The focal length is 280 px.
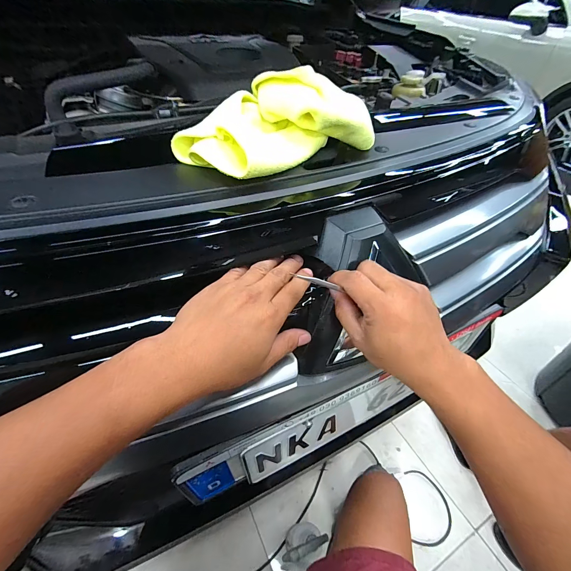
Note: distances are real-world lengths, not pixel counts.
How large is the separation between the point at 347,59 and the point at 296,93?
0.760 m

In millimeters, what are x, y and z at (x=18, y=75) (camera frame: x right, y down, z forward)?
(-757, -596, 805)

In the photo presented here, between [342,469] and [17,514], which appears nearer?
[17,514]

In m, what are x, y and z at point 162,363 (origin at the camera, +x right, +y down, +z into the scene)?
(-0.087, 0.055, 0.201)

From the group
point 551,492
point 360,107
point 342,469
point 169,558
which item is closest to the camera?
point 551,492

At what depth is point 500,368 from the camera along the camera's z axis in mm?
1235

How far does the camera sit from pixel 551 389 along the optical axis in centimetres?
108.0

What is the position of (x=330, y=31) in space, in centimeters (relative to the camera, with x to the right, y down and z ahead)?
(16.5, -94.0, 105.1)

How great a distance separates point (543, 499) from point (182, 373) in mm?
277

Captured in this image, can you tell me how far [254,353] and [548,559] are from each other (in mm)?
265

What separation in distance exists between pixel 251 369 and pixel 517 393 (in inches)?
54.73

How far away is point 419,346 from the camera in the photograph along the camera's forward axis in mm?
235

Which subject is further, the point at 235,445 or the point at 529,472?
the point at 235,445

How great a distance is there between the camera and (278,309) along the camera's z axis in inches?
9.73

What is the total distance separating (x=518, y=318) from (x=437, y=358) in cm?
155.9

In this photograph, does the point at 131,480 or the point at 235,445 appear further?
the point at 131,480

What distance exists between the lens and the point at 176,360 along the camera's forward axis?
0.205m

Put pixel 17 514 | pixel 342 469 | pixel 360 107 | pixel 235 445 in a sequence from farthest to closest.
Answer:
pixel 342 469 > pixel 360 107 > pixel 235 445 > pixel 17 514

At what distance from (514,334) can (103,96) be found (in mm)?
1808

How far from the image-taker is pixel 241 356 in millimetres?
226

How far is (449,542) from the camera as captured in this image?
84.1cm

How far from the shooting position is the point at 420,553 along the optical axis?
32.88 inches

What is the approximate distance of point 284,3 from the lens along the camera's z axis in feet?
3.416
